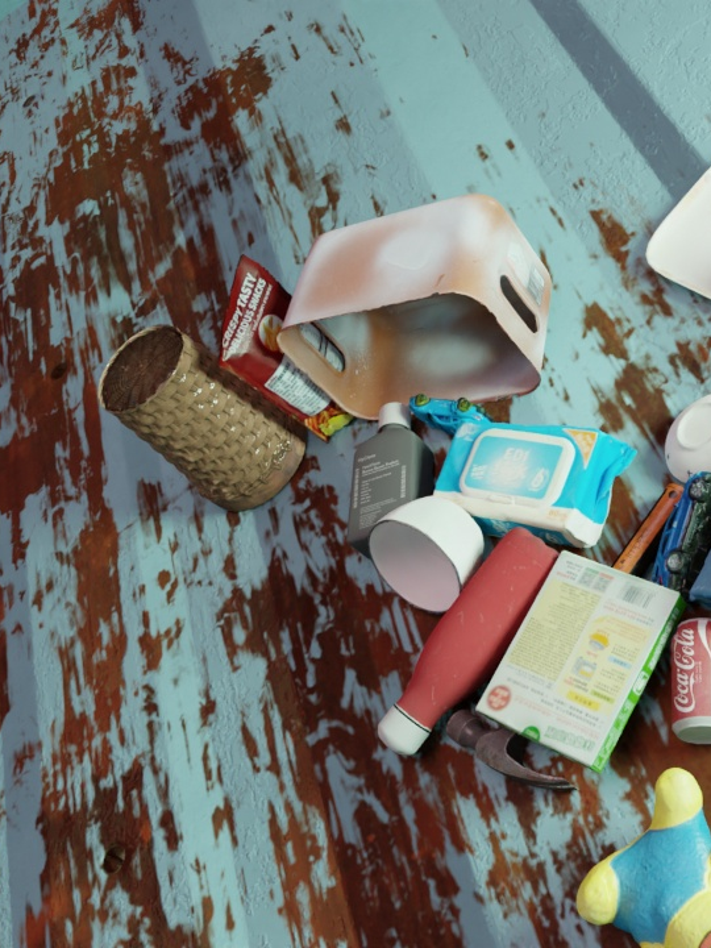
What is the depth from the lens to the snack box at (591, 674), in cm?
106.6
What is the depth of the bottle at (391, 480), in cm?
131.9
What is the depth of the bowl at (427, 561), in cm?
120.2
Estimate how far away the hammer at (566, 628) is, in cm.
110.7
